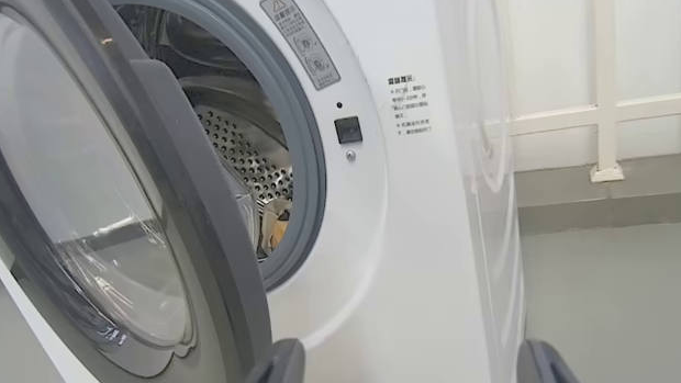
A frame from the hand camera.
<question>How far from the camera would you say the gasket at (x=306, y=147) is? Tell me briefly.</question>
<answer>The depth of the gasket at (x=306, y=147) is 18.7 inches.</answer>
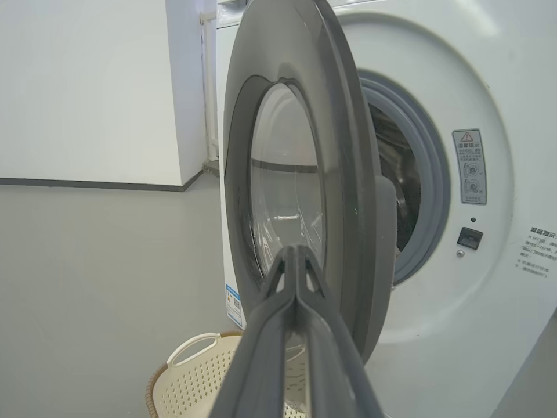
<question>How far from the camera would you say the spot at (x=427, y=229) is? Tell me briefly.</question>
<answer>The depth of the spot at (x=427, y=229) is 13.1 inches.</answer>
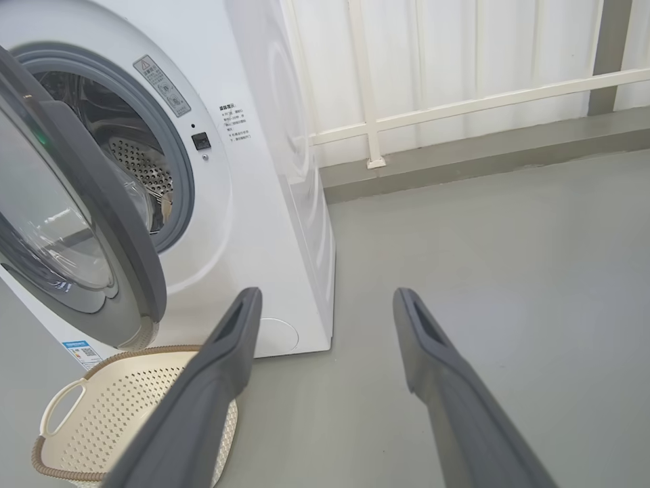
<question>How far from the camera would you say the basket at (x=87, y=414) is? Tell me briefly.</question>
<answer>The depth of the basket at (x=87, y=414) is 21.3 inches.</answer>
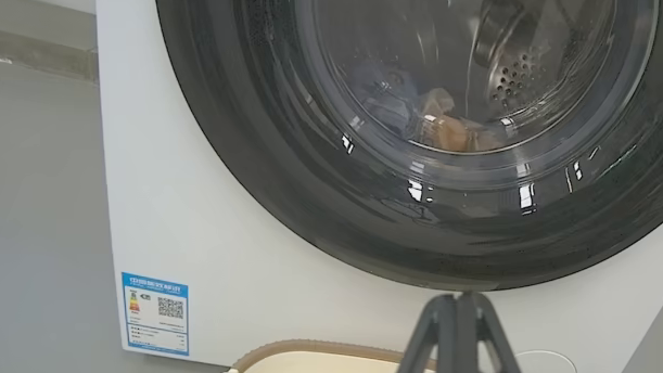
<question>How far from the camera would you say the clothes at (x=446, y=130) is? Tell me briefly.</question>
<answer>The depth of the clothes at (x=446, y=130) is 18.7 inches.</answer>
